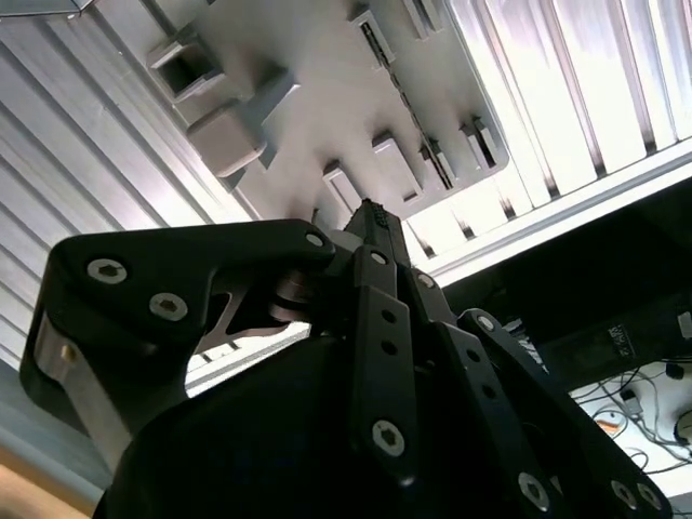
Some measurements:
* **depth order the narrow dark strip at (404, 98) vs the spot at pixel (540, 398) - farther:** The narrow dark strip at (404, 98)
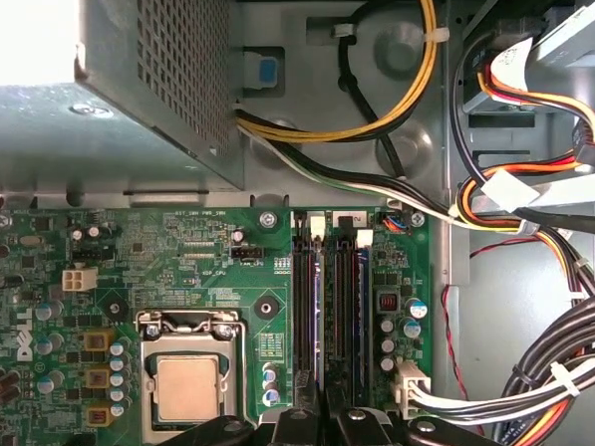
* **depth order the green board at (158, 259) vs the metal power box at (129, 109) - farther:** The green board
